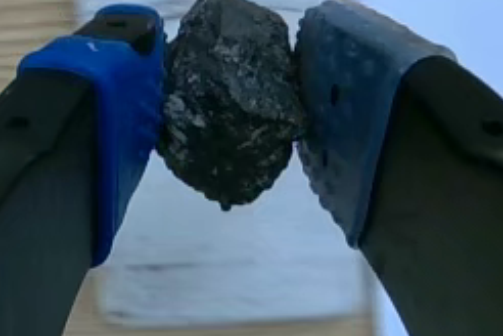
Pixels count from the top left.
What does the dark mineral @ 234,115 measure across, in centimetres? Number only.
2.5

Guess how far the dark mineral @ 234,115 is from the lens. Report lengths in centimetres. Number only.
12.9

